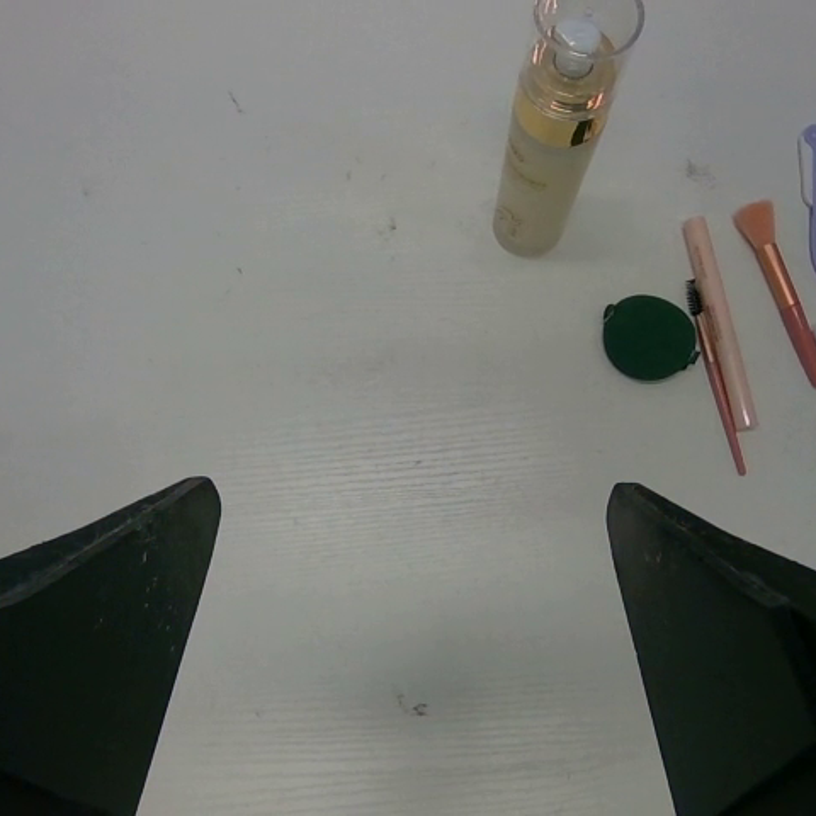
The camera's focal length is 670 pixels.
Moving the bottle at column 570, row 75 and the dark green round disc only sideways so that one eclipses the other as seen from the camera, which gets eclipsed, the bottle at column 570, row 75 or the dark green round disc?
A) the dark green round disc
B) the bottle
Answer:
A
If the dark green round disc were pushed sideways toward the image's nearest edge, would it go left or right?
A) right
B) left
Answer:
A
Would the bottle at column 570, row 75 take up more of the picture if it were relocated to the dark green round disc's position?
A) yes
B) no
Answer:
B
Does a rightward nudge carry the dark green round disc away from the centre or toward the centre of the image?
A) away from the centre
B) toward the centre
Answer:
A
